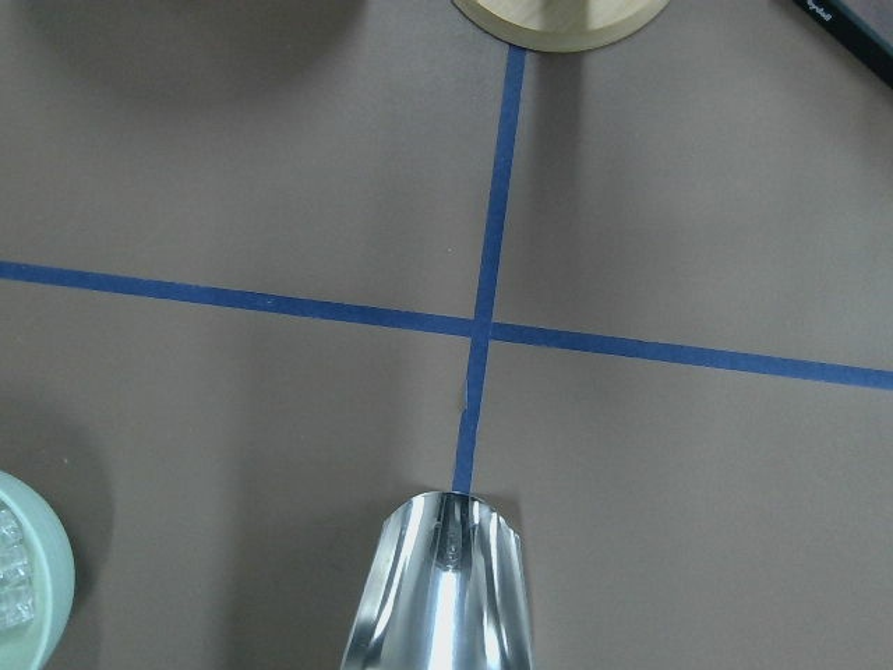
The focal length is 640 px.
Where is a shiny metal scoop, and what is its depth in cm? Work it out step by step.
Location: (444, 596)
Endpoints: (367, 581), (523, 581)
Span in the image = 523 − 367 = 156 px
Real span ≈ 8.1 cm
Depth = focal length × real span ÷ span in the image = 640 × 8.1 ÷ 156 = 33.2 cm
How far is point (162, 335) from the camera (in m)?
0.358
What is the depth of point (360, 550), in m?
0.350
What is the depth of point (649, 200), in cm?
35.3
